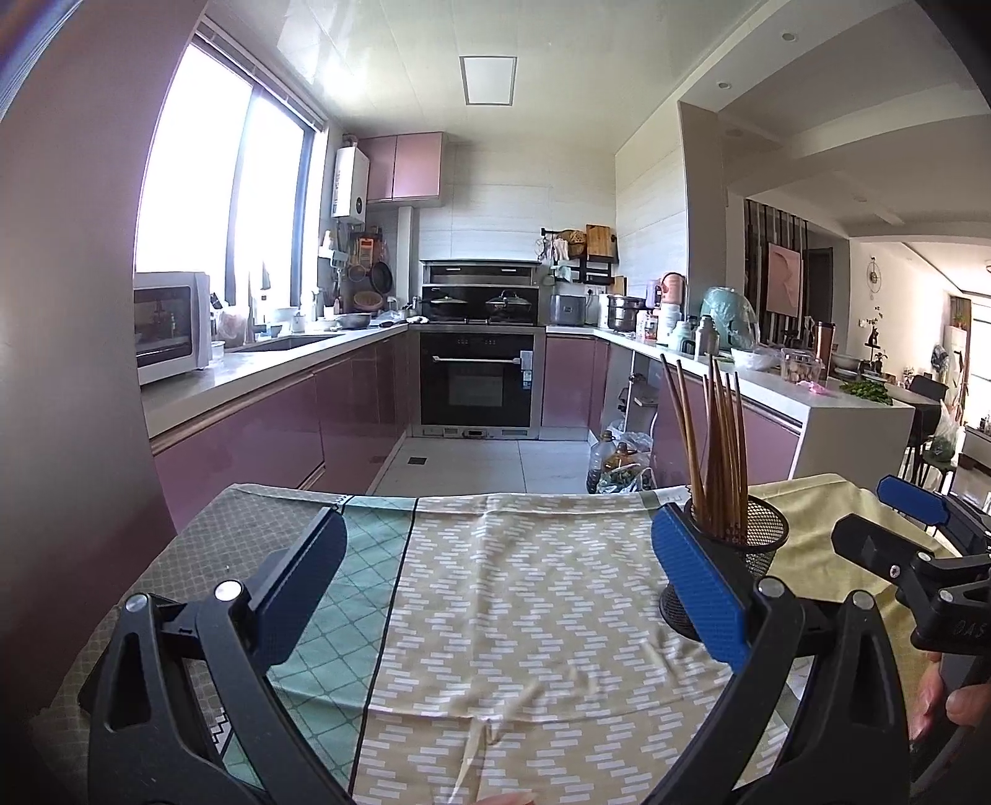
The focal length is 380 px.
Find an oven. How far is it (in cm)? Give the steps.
Location: (480, 378)
Opposite edges: (416, 381), (542, 381)
Size in pixels = 542 - 416 = 126 px
True size ≈ 84.4 cm
Depth = focal length × true size / size in pixels = 380 × 84.4 / 126 = 254.5 cm
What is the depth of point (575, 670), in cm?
21.6
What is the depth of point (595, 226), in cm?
276.3
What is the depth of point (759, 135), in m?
1.731
